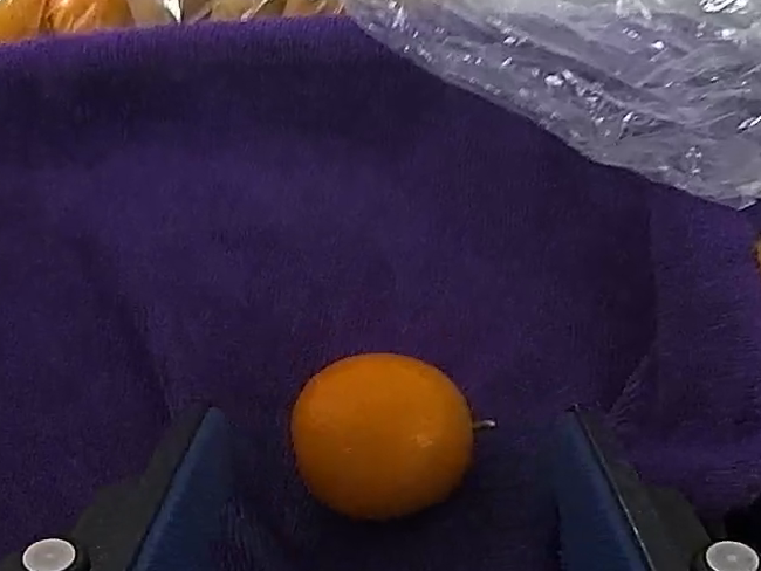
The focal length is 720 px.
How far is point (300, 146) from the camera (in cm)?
19.0
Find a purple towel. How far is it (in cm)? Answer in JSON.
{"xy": [8, 258], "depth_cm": 18.2}
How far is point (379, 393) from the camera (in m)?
0.124
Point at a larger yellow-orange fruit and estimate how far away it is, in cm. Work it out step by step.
Position in the image: (378, 427)
Opposite edges: (292, 436), (472, 436)
Size in pixels = 472 - 292 = 180 px
True size: about 3.3 cm
Distance from the camera = focal length * true size / size in pixels = 720 * 3.3 / 180 = 13.2 cm
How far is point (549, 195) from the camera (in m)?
0.167
